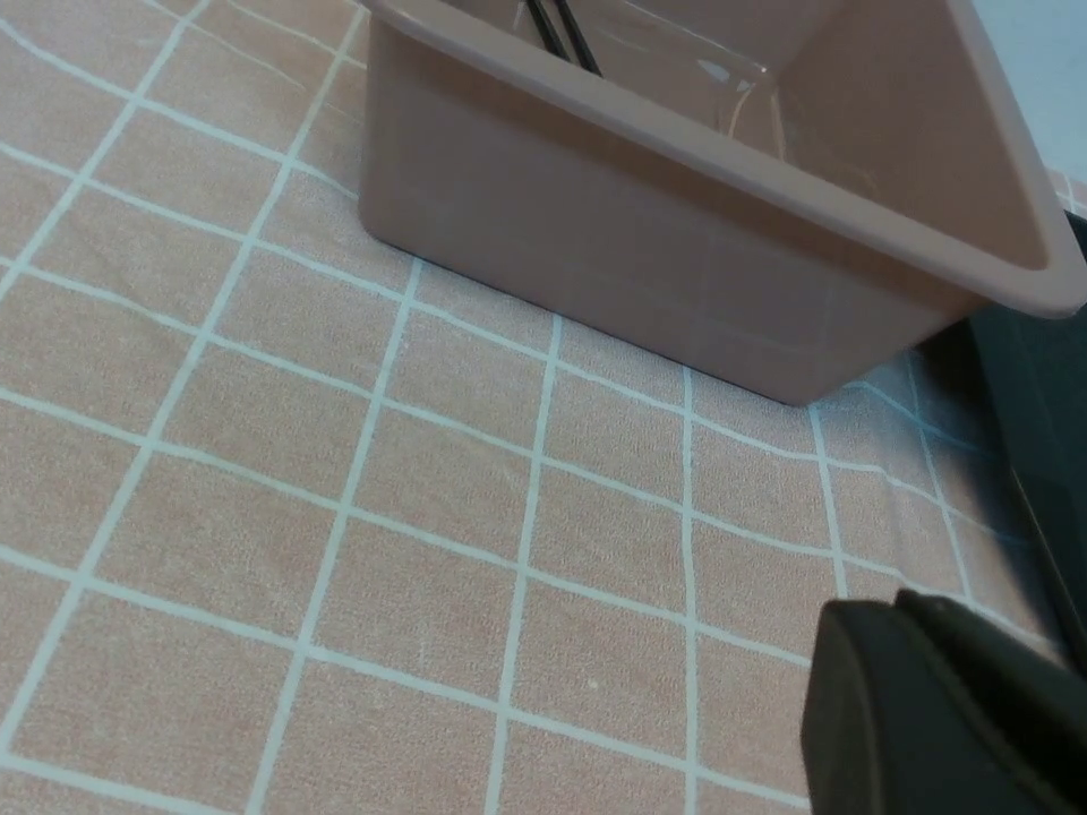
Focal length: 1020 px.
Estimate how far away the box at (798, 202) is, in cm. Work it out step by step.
True size ≈ 20.9 cm
Edges: (358, 202), (1056, 202)
Size in the image = 1056 − 358 = 698 px
Depth = focal length × true size / size in the image = 1020 × 20.9 / 698 = 30.5 cm
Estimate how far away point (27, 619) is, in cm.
20.0
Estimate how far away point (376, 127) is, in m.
0.274
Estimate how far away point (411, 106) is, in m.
0.263
